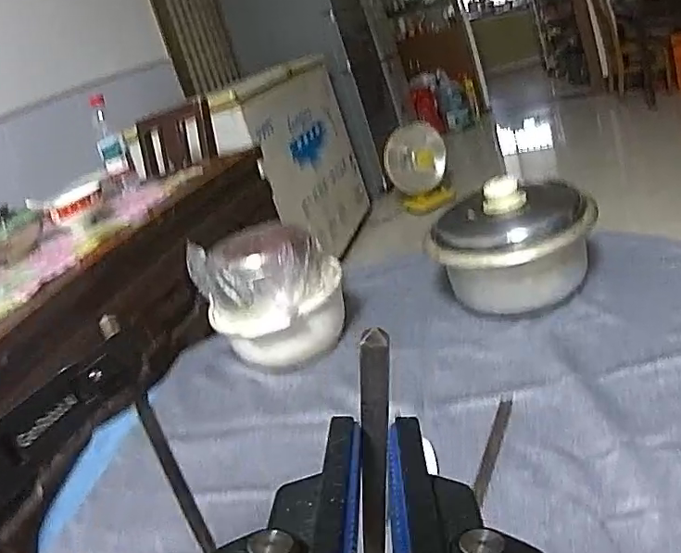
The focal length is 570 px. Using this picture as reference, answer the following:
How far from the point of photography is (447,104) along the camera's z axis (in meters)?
4.271

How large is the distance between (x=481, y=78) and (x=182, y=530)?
15.527 ft

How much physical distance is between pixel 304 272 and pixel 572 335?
0.324m

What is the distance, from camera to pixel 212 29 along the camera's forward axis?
2.982m

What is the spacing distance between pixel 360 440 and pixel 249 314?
0.568 m

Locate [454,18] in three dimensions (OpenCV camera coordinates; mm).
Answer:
(950, -2197, 4436)

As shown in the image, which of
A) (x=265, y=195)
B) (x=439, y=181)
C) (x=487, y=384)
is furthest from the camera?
(x=439, y=181)

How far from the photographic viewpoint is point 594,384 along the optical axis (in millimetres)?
510

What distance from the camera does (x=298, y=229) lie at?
0.735m

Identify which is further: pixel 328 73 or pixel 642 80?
pixel 642 80

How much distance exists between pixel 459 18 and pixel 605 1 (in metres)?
1.259

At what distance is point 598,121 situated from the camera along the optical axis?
3455 millimetres

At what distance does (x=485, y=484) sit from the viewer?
451mm

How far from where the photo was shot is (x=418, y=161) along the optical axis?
2.839 metres

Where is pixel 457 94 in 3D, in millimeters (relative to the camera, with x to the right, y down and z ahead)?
(912, -1438, 4282)

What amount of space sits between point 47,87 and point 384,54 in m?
2.476

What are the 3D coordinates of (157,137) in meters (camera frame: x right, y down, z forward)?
(-0.584, -0.440, 1.709)

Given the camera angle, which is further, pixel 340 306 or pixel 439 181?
pixel 439 181

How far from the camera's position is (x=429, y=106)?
4.258 m

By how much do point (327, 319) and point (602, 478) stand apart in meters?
0.398

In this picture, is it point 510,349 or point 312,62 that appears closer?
point 510,349

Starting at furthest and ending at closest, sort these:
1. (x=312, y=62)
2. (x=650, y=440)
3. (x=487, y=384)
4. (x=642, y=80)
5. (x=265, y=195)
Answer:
1. (x=642, y=80)
2. (x=312, y=62)
3. (x=265, y=195)
4. (x=487, y=384)
5. (x=650, y=440)

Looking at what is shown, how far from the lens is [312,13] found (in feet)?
9.479
